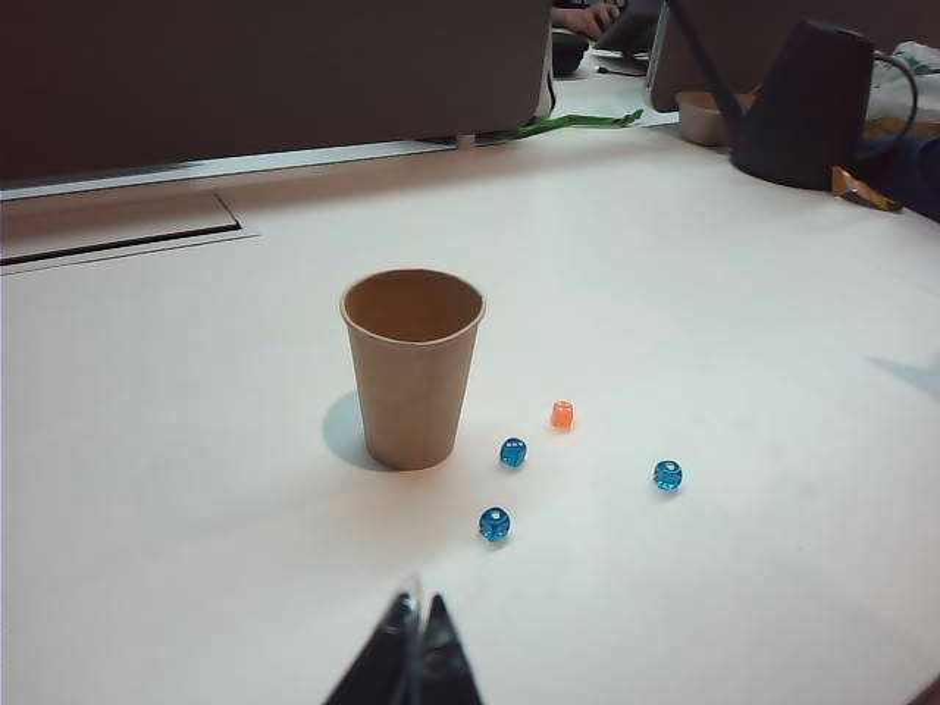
Prompt: If objects are stored in an array ordered by image column, with index 0 at the left, which gets index 0: the orange dice located at (560,414) or the paper cup located at (411,364)?
Response: The paper cup

Prompt: To check whether a tray fits between them, you run a ruler from the orange dice located at (560,414) toward the paper cup located at (411,364). Which way in the picture does it point, right or left?
Response: Left

